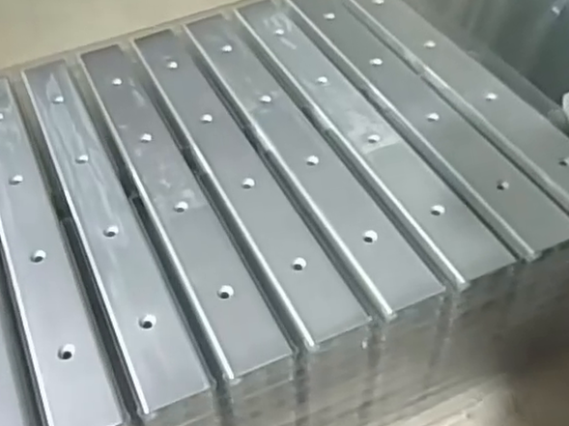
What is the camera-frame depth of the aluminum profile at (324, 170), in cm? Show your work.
Edge pixels: (189, 26), (414, 303)
Physical size parallel to the image plane ≈ 20.4 cm
Size in the image = sqrt((414 - 189)^2 + (303 - 26)^2) = 357 px
Focal length ≈ 660 px
Distance = focal length * physical size / size in the image = 660 * 20.4 / 357 = 37.7 cm
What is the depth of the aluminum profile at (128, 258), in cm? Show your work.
Edge pixels: (41, 66), (177, 401)
Physical size parallel to the image plane ≈ 19.5 cm
Size in the image = sqrt((177 - 41)^2 + (401 - 66)^2) = 362 px
Distance = focal length * physical size / size in the image = 660 * 19.5 / 362 = 35.6 cm
